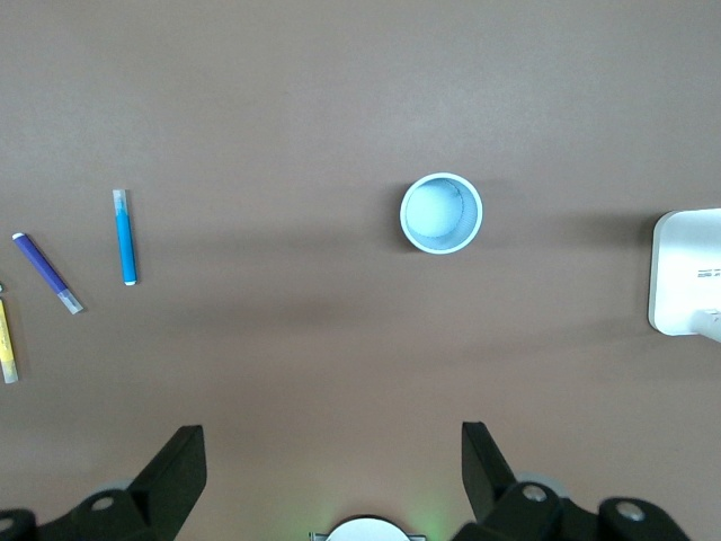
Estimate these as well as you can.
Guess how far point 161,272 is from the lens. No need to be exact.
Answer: 607 millimetres.
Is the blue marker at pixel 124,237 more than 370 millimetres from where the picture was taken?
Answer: Yes.
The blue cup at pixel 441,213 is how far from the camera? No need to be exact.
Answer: 572 millimetres.
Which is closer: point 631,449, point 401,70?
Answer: Point 401,70.
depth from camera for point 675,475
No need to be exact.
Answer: 647 millimetres.
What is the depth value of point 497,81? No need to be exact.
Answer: 534 millimetres.
